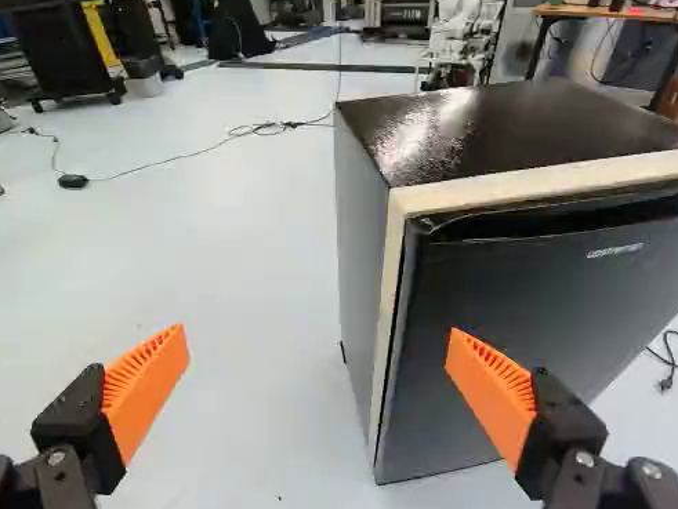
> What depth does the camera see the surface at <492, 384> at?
142 mm.
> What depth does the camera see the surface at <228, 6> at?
4661 mm.
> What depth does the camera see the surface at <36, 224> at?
1740 mm.
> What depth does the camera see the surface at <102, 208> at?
1849 mm.
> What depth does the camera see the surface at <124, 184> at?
2085 mm.
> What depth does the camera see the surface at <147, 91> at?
3625 mm.
